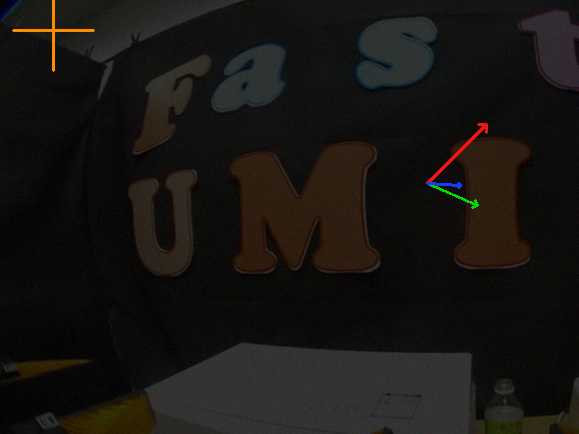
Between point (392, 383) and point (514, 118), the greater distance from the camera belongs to point (514, 118).
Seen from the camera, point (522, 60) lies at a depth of 640 mm.
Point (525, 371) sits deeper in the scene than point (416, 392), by 211 mm.
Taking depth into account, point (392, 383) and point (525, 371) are 398 mm apart.
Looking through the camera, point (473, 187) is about 657 mm away.
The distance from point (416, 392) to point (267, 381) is 197 mm.
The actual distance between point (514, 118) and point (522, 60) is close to 173 mm.
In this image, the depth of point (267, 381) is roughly 450 mm.
